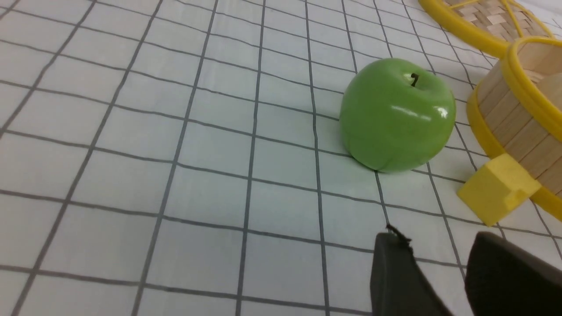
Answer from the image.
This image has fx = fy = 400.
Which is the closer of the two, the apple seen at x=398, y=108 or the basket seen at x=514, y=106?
apple
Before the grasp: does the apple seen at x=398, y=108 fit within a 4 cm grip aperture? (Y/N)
N
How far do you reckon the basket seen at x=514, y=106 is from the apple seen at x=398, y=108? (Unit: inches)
5.8
